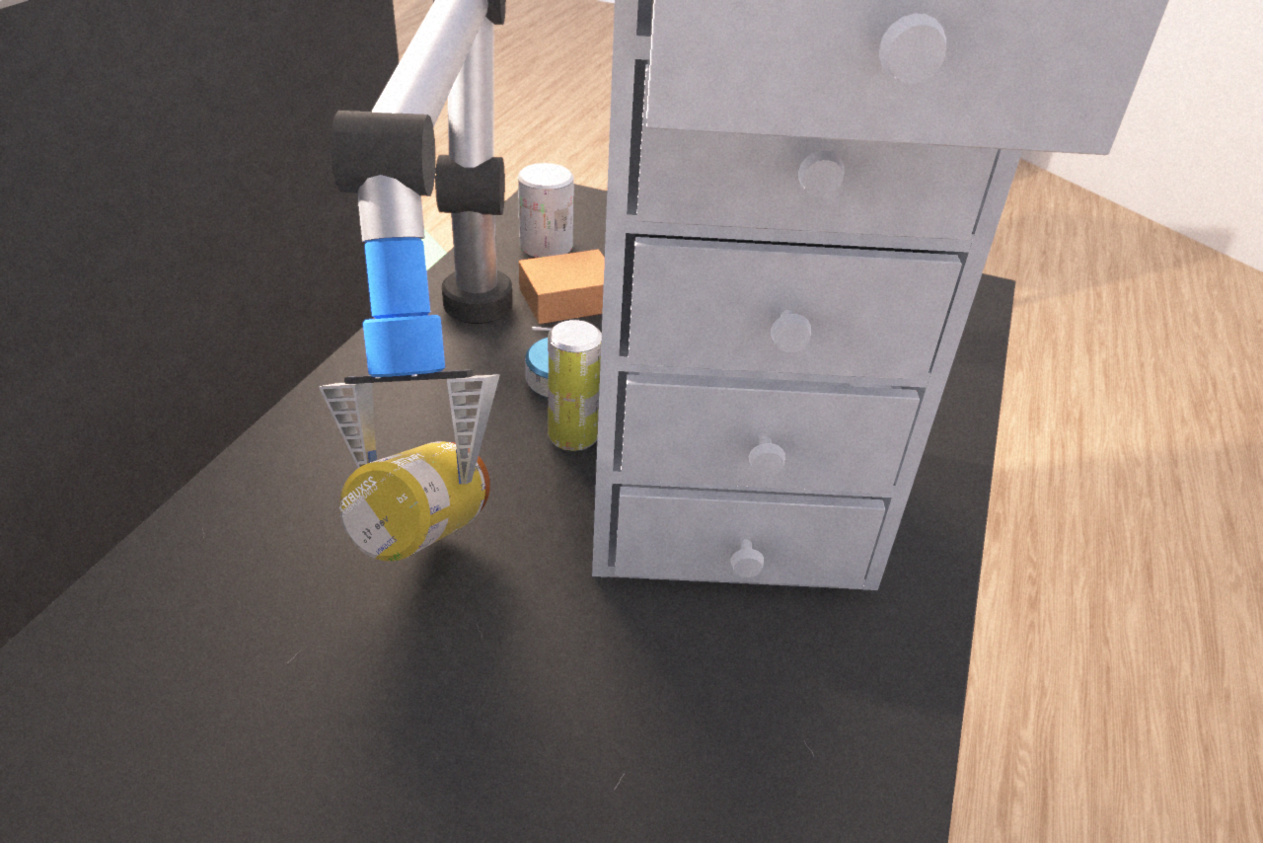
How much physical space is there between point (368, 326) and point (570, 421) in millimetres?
250

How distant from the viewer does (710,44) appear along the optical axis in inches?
16.51

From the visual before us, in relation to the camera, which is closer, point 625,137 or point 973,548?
point 625,137

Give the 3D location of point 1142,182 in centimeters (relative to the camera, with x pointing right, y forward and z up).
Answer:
(196.8, 362.9, 92.2)

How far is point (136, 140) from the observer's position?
1049 millimetres

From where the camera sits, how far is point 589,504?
927 mm

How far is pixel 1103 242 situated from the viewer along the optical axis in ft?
11.399

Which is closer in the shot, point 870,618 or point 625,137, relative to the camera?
point 625,137

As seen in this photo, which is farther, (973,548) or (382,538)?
(973,548)

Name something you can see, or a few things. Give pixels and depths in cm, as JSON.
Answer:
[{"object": "can", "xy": [573, 384], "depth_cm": 92.6}]

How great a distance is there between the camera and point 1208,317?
309.7 cm

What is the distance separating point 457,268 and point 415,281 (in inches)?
14.63

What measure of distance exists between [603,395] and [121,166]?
67.8 cm

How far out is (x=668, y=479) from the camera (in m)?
0.763

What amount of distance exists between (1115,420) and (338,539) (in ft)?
7.881

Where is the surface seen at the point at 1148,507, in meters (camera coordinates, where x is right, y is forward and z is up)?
(1.295, 2.362, -0.217)

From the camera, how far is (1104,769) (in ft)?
5.859

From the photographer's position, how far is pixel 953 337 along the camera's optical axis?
0.685 metres
